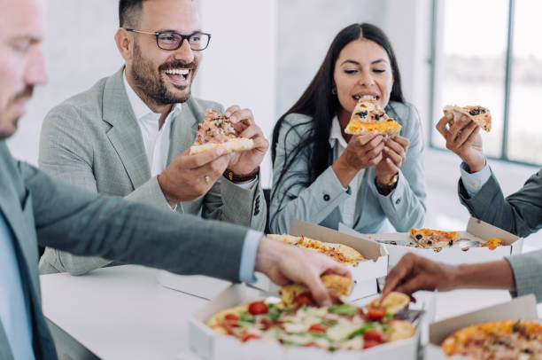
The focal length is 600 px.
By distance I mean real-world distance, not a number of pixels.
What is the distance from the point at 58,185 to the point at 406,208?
158 centimetres

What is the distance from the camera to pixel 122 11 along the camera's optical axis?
2.54 metres

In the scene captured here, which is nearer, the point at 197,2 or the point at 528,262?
the point at 528,262

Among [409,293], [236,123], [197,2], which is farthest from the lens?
[197,2]

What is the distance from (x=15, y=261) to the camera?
57.7 inches

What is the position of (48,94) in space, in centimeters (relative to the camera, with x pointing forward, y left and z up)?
(496, 185, 71)

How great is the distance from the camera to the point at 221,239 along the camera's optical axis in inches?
56.7

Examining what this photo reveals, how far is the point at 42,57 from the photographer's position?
128 cm

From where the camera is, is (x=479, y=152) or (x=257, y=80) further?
(x=257, y=80)

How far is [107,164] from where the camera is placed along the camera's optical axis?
2.36 metres

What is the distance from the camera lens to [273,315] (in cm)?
132

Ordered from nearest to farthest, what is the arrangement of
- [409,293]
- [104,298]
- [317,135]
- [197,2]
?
[409,293], [104,298], [317,135], [197,2]

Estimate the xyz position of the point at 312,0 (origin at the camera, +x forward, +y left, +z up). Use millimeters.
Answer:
(6590, -454, 1977)

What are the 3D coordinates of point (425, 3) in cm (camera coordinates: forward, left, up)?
(734, -190, 217)

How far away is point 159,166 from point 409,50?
547 centimetres

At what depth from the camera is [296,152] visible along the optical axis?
279 cm

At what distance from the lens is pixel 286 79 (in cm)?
660

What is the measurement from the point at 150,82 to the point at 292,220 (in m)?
0.83

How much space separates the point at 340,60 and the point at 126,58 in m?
1.00

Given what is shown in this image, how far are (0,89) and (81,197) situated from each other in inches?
17.0

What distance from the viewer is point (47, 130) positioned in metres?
2.33

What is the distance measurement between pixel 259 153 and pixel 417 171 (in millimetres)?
885

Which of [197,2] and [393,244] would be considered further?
[197,2]
